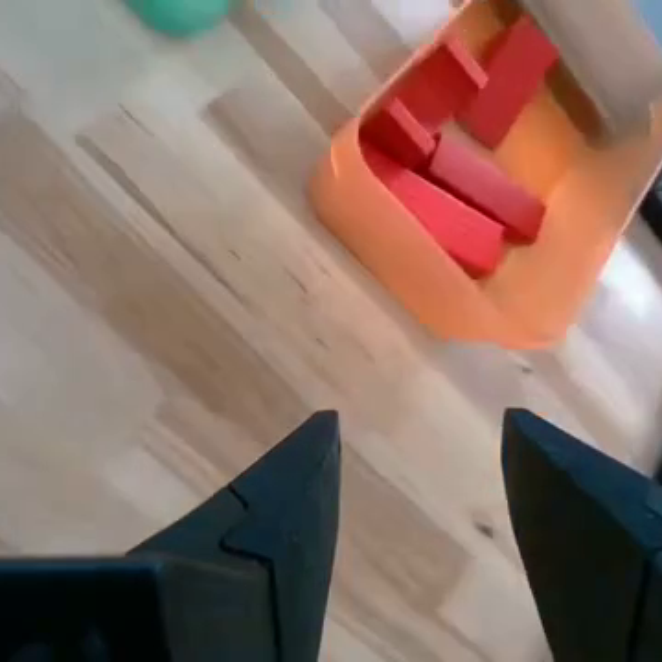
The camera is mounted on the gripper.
Operator: Drag the red bar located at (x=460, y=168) horizontally toward the nearest side edge of the frame. Which of its sides is at the back, left or right?
Robot: left
Operator: Measured horizontally, which side edge of the photo is a shorter distance from the red bar: right or left?
Robot: right
